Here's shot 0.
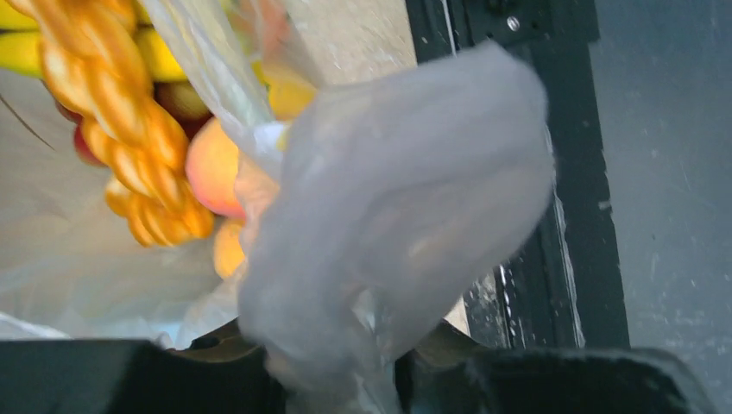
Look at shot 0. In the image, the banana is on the left.
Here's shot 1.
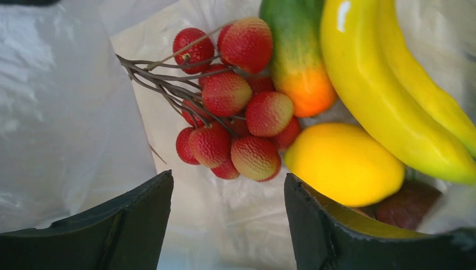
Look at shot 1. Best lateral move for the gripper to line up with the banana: right.
